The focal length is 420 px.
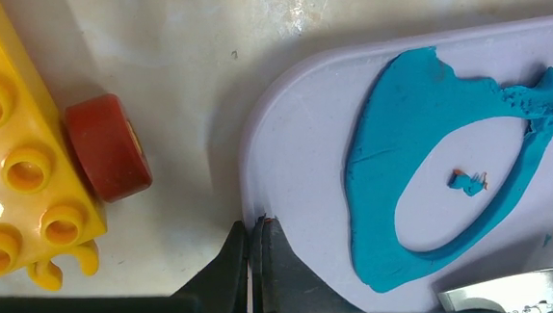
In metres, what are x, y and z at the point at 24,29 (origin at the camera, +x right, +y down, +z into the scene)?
(-0.063, -0.032, 0.102)

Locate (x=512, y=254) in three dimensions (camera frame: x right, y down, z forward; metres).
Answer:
(0.121, 0.051, 0.217)

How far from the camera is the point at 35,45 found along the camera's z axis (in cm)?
10.4

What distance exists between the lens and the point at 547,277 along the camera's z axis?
20.7cm

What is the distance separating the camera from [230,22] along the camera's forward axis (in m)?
0.121

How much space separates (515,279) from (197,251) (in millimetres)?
159

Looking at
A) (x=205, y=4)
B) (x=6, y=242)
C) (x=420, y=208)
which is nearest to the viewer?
(x=6, y=242)

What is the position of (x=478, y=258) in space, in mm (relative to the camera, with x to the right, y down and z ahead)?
(100, 51, 207)

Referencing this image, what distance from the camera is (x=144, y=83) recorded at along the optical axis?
119 millimetres

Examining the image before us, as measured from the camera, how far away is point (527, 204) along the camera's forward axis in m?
0.203

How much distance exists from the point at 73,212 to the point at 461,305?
7.60 inches

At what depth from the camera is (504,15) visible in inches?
6.15

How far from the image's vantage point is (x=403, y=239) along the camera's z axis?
18.1 centimetres

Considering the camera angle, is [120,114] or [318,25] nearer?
[120,114]

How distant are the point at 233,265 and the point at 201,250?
0.051m

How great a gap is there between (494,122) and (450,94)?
0.031 metres

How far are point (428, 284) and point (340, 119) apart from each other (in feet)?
0.352

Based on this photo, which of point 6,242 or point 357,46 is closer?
point 6,242

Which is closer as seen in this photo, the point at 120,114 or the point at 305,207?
the point at 120,114

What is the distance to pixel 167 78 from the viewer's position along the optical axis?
0.395 feet

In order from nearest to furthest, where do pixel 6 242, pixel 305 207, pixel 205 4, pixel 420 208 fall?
pixel 6 242
pixel 205 4
pixel 305 207
pixel 420 208

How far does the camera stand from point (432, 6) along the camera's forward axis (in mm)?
143

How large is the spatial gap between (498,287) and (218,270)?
0.559 ft
